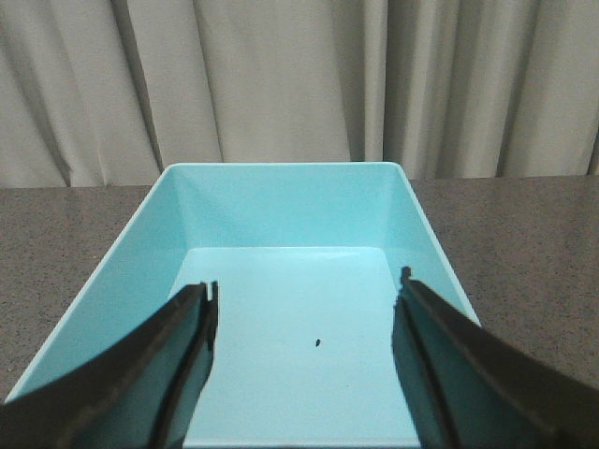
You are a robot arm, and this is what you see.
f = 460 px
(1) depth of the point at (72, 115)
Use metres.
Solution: 0.629 metres from the camera.
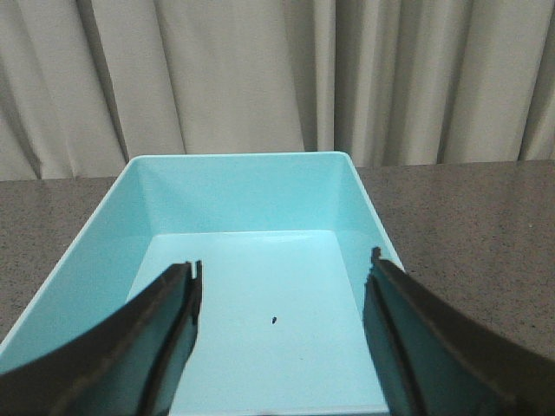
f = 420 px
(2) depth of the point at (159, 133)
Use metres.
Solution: 0.632 metres from the camera.
